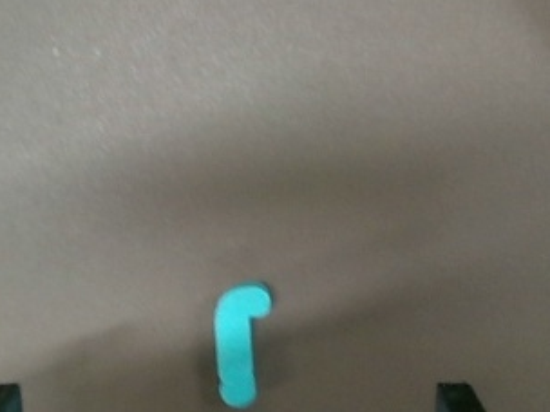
Prompt: Let me know whether the spot at pixel column 400, row 196 is farther from the camera than 100 mm.
A) Yes
B) No
Response: A

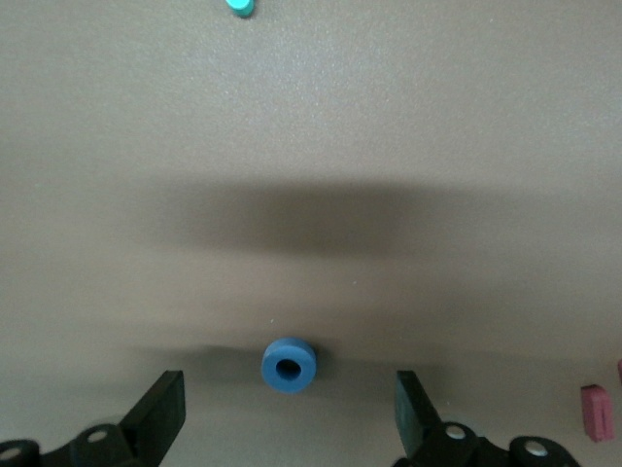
Prompt: Let me know whether the spot at pixel column 434, row 220 is farther from the camera than 100 mm.
A) No
B) Yes
Response: B

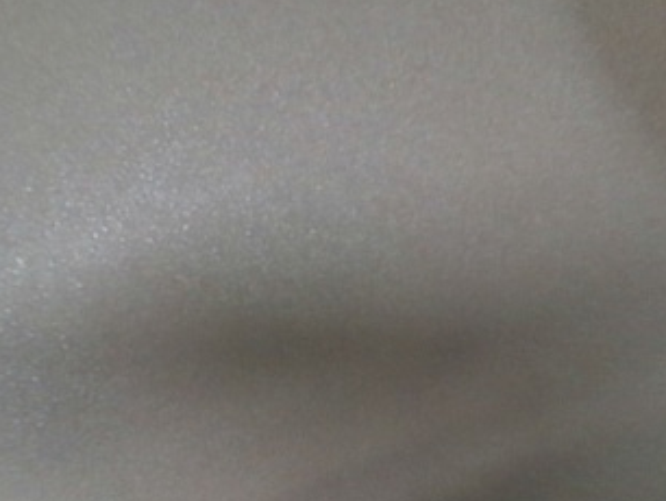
Prompt: Let me know whether the spot at pixel column 612, row 249 is farther from the camera than 300 mm.
A) Yes
B) No
Response: B

